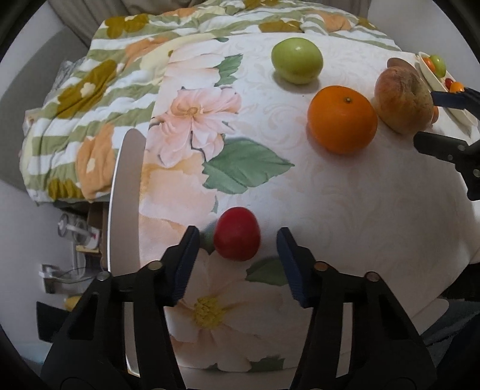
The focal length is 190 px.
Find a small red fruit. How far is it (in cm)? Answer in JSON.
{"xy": [237, 229], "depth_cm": 10.7}
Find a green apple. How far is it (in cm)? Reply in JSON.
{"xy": [297, 60], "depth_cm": 13.6}
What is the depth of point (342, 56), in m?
0.19
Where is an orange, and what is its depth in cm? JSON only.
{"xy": [342, 117], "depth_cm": 10.7}
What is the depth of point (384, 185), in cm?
12.6
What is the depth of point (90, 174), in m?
0.41
